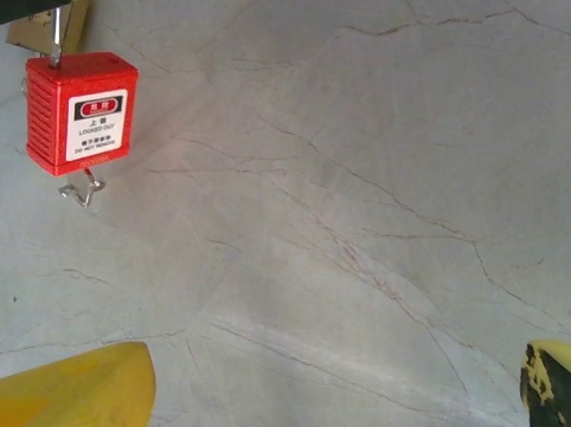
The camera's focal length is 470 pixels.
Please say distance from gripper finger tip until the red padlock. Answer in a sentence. That's about 154 mm.
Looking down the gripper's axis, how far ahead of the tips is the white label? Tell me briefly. 123 mm.
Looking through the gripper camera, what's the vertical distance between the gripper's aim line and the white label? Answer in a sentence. It's 15 mm up.
